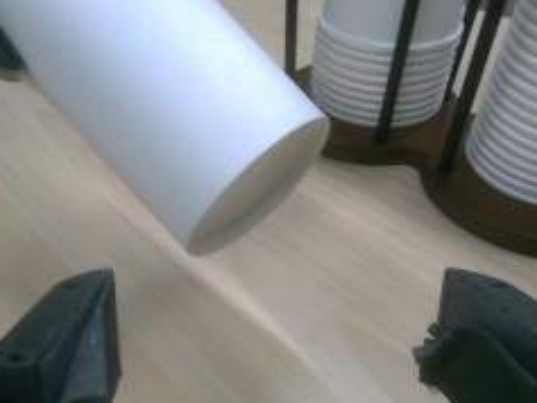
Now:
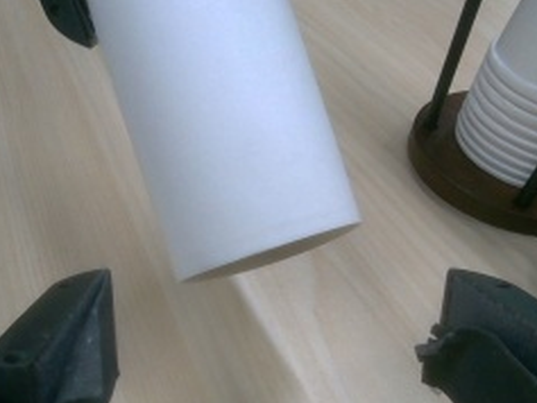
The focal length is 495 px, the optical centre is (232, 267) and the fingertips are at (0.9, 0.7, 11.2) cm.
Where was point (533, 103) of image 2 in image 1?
[363, 53]
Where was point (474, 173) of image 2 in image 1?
[338, 126]
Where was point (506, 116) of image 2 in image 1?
[347, 70]
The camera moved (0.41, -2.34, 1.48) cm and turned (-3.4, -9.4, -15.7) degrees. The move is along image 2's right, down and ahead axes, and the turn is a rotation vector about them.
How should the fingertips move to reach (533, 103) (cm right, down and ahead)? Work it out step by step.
Match in image 1: (363, 53)
Lens distortion: small
Without the rotation = (363, 53) rotated by (3.4, 9.4, 15.7) degrees = (523, 61)
Disparity in y = 61 - 103 = -42 px
Pixels from centre = 61 - 267 = -206 px
Depth = (focal length * move down - pixels from centre * move ahead) / disparity = (495 * (-2.34) - (-206) * 1.48) / (-42) = (-1158.3 - (-304.88)) / (-42) = -853.42 / (-42) = 20.3 cm
Right of the camera ≈ 12.4 cm
Down from the camera ≈ -6.9 cm
From the fingertips = (right, down, depth) - fingertips = (12.4, -6.9, 20.3) - (0.9, 0.7, 11.2) = (11.5, -7.6, 9.1) cm
If I closed now, would that point be between the fingertips? no
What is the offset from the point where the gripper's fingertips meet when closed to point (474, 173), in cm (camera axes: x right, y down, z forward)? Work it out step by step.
Match in image 1: (338, 126)
Lens distortion: small
Without the rotation = (338, 126) rotated by (3.4, 9.4, 15.7) degrees = (471, 133)
Disparity in y = 133 - 173 = -40 px
Pixels from centre = 133 - 267 = -134 px
Depth = (focal length * move down - pixels from centre * move ahead) / disparity = (495 * (-2.34) - (-134) * 1.48) / (-40) = (-1158.3 - (-198.32)) / (-40) = -959.98 / (-40) = 24.0 cm
Right of the camera = (x - centre x) * depth / focal length = (474 - 232) * 24.0 / 495 = 11.7 cm
Down from the camera = (y - centre y) * depth / focal length = (173 - 267) * 24.0 / 495 = -4.6 cm
From the fingertips = (right, down, depth) - fingertips = (11.7, -4.6, 24.0) - (0.9, 0.7, 11.2) = (10.8, -5.3, 12.8) cm
If I closed now, would that point be between the fingertips? no
